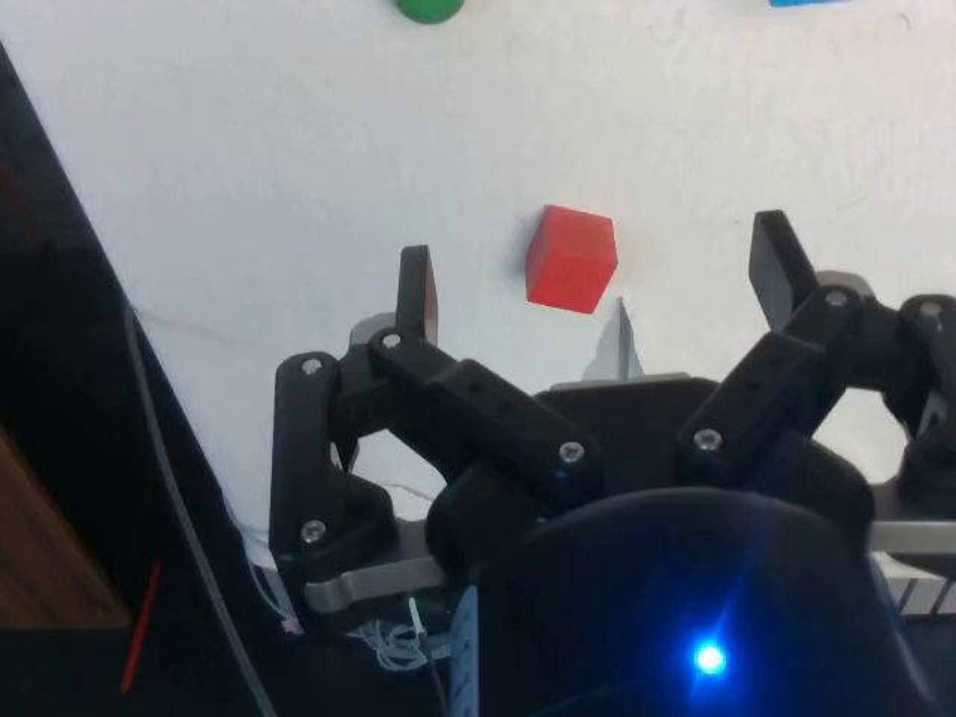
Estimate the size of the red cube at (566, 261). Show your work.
Physical size ≈ 6.8 cm
Endpoints: (556, 307), (578, 211)
Size in pixels = √((578 − 556)² + (307 − 211)²) = 98 px
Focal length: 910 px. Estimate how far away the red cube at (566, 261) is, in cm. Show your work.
Depth = focal length × physical size / size in pixels = 910 × 6.8 / 98 = 63.1 cm
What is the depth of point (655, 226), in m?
0.64
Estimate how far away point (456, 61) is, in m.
0.55
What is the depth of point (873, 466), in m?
0.84
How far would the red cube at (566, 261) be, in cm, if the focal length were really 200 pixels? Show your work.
Depth = focal length × physical size / size in pixels = 200 × 6.8 / 98 = 13.9 cm
